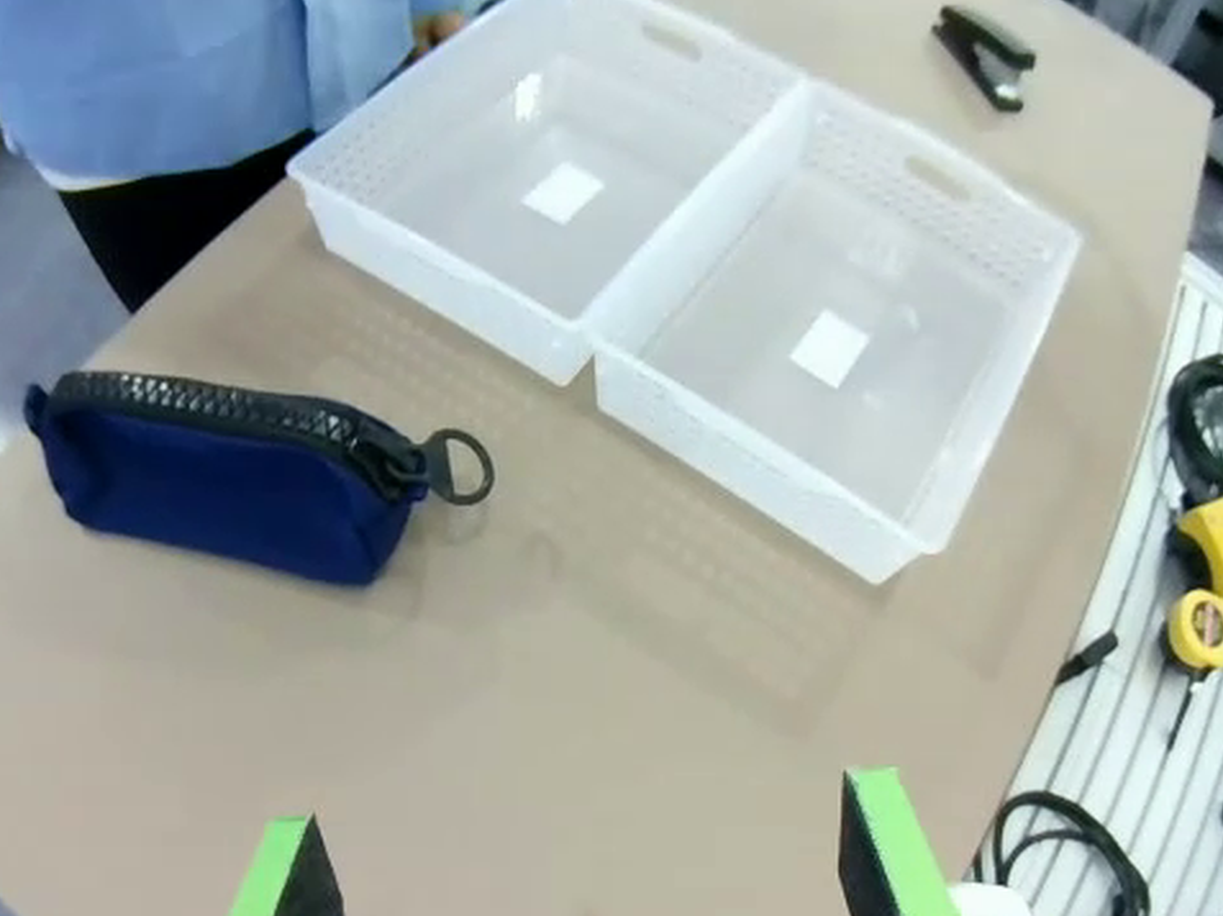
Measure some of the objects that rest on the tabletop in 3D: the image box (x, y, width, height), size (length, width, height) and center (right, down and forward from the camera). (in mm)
1. dark blue zipper pouch: [23, 372, 472, 213], [249, 92, 100], [-186, 7, 448] mm
2. white plastic basket: [597, 85, 485, 497], [302, 227, 72], [148, -94, 560] mm

